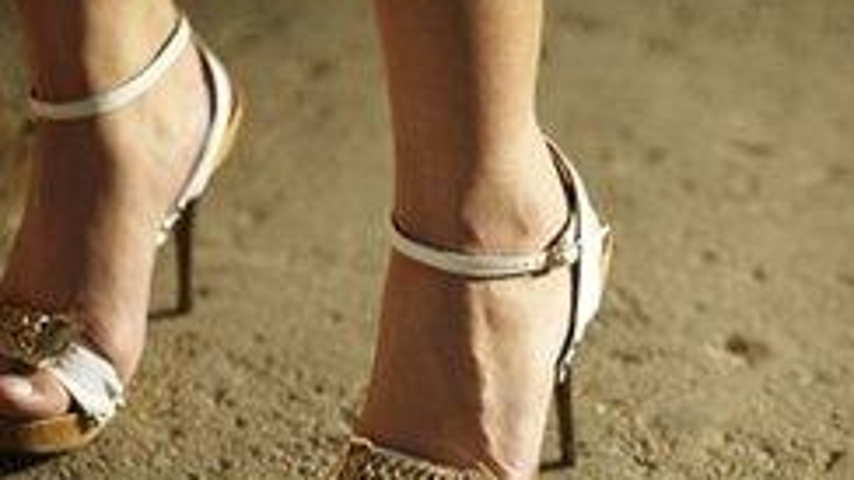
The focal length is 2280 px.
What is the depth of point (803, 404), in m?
1.016
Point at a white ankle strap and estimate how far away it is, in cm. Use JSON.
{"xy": [509, 261], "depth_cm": 88.8}
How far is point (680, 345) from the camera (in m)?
1.053
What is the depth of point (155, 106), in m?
0.962
